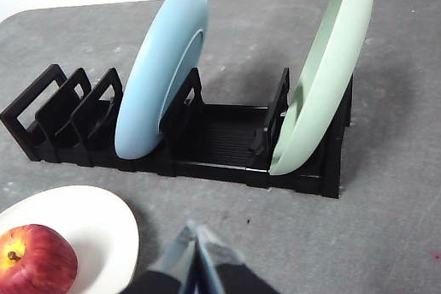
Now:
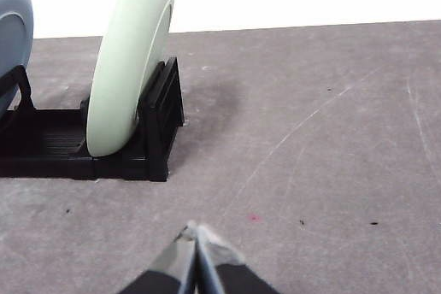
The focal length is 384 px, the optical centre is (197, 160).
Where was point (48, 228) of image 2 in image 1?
[234, 238]
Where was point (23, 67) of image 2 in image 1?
[196, 68]
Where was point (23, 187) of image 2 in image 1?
[205, 190]
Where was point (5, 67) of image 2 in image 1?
[185, 75]
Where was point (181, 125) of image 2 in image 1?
[348, 125]
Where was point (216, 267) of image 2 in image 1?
on the gripper
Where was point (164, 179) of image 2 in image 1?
[336, 196]
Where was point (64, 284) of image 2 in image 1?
out of view
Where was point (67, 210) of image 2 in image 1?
[248, 221]
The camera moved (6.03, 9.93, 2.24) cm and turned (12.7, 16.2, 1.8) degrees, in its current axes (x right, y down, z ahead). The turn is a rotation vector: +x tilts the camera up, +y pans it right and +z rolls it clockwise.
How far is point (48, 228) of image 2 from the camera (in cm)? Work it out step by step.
Same point in image 1: (234, 238)
Lens distortion: small
With the camera's turn undone = (234, 238) rotated by (-12.7, -16.2, -1.8) degrees = (127, 335)
Shift in y = 335 - 228 = 107 px
Pixels from centre = 335 - 160 = 175 px
Depth = (focal length · move down - pixels from centre · move ahead) / shift = (384 · 9.93 - 175 · 2.24) / 107 = (3813.12 - 392) / 107 = 3421.12 / 107 = 32.0 cm
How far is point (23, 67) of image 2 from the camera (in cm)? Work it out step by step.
Same point in image 1: (196, 68)
Lens distortion: small
With the camera's turn undone = (196, 68) rotated by (-12.7, -16.2, -1.8) degrees = (84, 155)
Shift in y = 155 - 67 = 88 px
Pixels from centre = 155 - 160 = -5 px
Depth = (focal length · move down - pixels from centre · move ahead) / shift = (384 · 9.93 - (-5) · 2.24) / 88 = (3813.12 - (-11.2)) / 88 = 3824.32 / 88 = 43.5 cm
